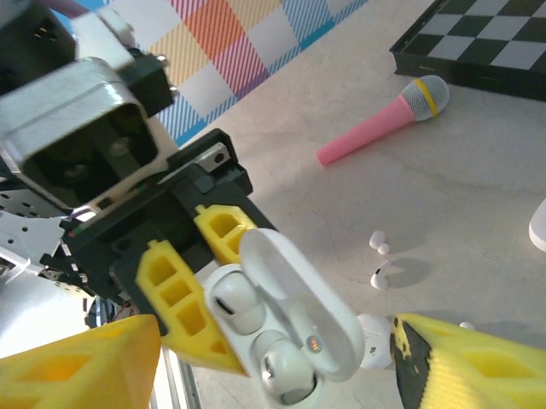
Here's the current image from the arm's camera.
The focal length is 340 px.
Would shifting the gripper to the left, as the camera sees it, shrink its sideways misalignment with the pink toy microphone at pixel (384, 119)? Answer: No
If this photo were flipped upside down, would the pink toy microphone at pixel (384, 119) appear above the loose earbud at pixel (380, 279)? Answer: No
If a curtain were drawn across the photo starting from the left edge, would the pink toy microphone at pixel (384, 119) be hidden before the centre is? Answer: No
